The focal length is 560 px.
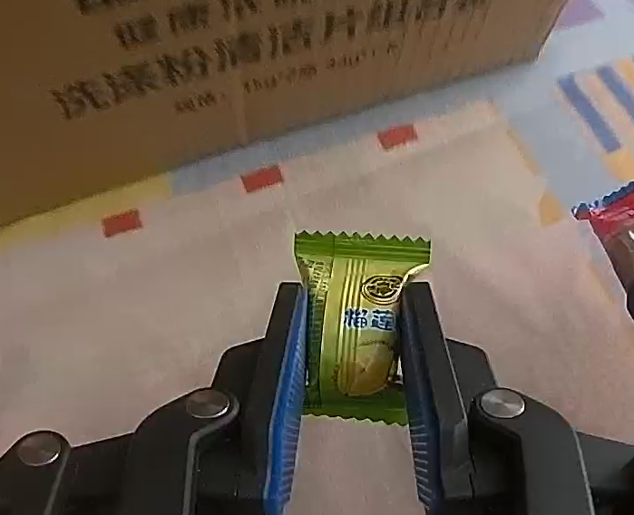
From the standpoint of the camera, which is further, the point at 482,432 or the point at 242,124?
the point at 242,124

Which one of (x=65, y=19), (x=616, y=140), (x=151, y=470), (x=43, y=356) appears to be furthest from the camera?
(x=616, y=140)

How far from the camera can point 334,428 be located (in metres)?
0.155

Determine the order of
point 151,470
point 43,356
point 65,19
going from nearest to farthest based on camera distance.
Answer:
point 151,470 → point 65,19 → point 43,356

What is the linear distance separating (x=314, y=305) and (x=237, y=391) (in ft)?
0.112

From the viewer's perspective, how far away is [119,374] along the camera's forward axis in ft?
0.521

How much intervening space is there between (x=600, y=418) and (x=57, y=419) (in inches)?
6.51

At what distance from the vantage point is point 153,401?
15.6 cm

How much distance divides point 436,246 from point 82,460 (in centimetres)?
12.9

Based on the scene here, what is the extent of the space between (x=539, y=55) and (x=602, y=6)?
0.062m

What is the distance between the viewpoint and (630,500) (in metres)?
0.067

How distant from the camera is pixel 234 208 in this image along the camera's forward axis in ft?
0.592

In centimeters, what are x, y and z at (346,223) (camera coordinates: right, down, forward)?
(1.0, -1.1, 17.9)

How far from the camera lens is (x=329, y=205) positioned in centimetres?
18.1

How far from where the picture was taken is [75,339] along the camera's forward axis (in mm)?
162

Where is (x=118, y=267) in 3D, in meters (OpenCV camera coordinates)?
(-0.064, 0.005, 0.171)

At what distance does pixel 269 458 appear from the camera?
3.05 inches

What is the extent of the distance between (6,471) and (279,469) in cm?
4.0

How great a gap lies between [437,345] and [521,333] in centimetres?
7.8

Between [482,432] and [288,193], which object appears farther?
[288,193]

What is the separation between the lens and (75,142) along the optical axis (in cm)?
15.0

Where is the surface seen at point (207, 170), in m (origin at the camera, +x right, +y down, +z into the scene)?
(-0.037, -0.029, 0.185)

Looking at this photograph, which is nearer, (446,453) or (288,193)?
(446,453)
